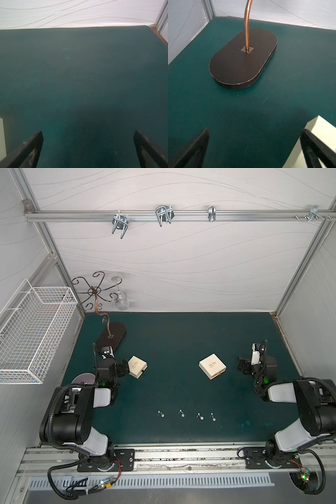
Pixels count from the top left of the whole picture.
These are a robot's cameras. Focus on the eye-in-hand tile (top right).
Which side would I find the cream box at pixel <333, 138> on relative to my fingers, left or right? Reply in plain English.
My answer: right.
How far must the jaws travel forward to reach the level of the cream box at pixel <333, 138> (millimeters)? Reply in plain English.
It's 12 millimetres.
